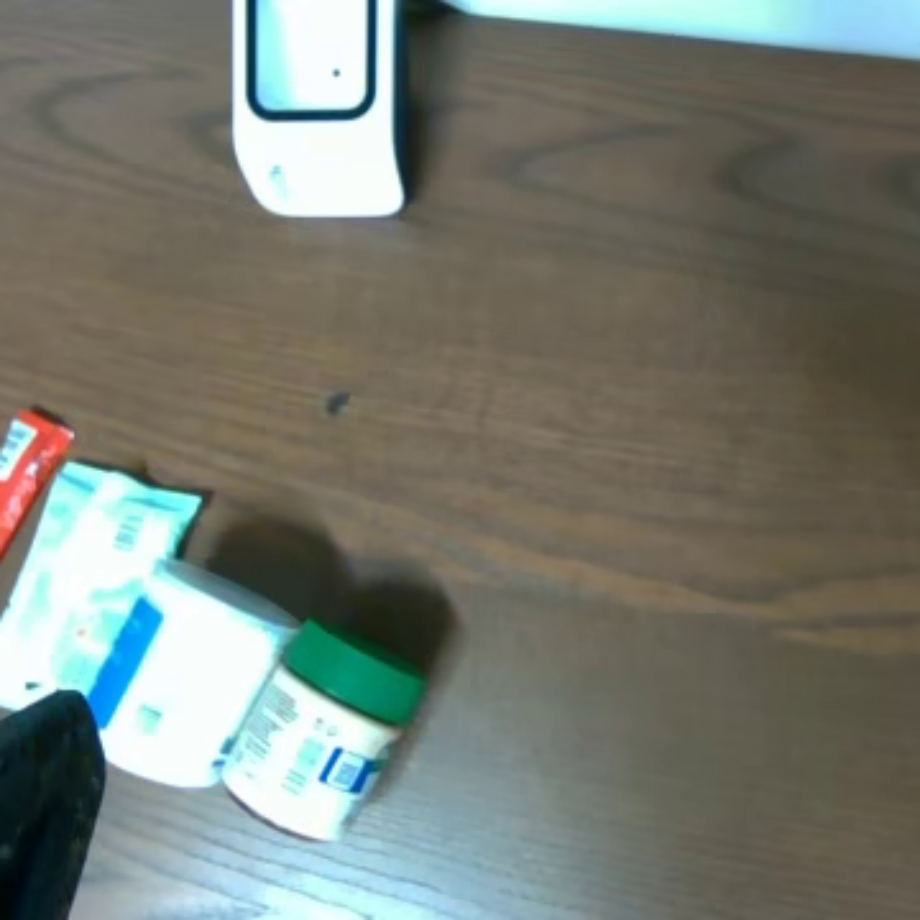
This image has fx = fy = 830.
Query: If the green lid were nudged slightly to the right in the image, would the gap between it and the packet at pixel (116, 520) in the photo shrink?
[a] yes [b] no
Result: [b]
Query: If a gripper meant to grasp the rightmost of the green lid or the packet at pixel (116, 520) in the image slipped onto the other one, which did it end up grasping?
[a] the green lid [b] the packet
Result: [b]
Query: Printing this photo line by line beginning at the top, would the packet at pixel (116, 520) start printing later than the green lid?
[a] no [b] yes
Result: [a]
